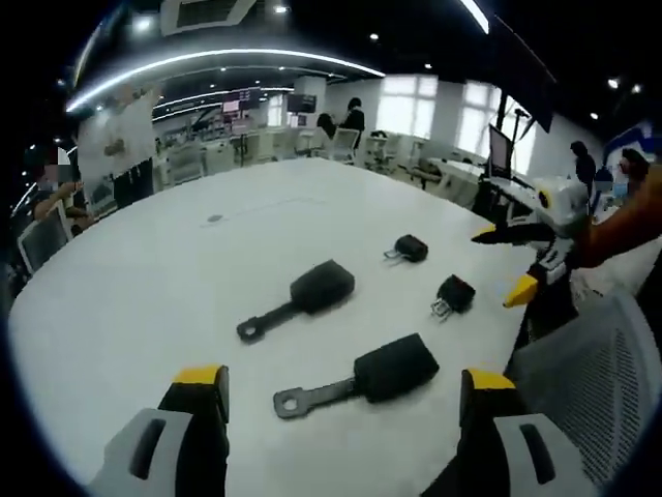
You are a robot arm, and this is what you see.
**What depth does the camera see the surface at (x=341, y=420) at in centimeters? Roughly is fine.**
The estimated depth of the surface at (x=341, y=420) from the camera is 17 centimetres.

**What depth does the camera see the surface at (x=184, y=325) at in centimeters? Roughly is fine.**
The estimated depth of the surface at (x=184, y=325) from the camera is 23 centimetres.

**What depth does the camera see the surface at (x=410, y=258) at in centimeters? Roughly is fine.**
The estimated depth of the surface at (x=410, y=258) from the camera is 39 centimetres.

**What depth does the camera see the surface at (x=412, y=254) at in centimeters? Roughly is fine.**
The estimated depth of the surface at (x=412, y=254) from the camera is 39 centimetres.

**What depth does the camera see the surface at (x=364, y=282) at in centimeters? Roughly is fine.**
The estimated depth of the surface at (x=364, y=282) from the camera is 34 centimetres.

**What depth does the camera see the surface at (x=298, y=84) at in centimeters? Roughly is fine.**
The estimated depth of the surface at (x=298, y=84) from the camera is 455 centimetres.

**Measure how far the surface at (x=512, y=364) and the surface at (x=184, y=325) are from each other. In centimeters, please. Roughly is fine.**
The vector from the surface at (x=512, y=364) to the surface at (x=184, y=325) has a length of 45 centimetres.

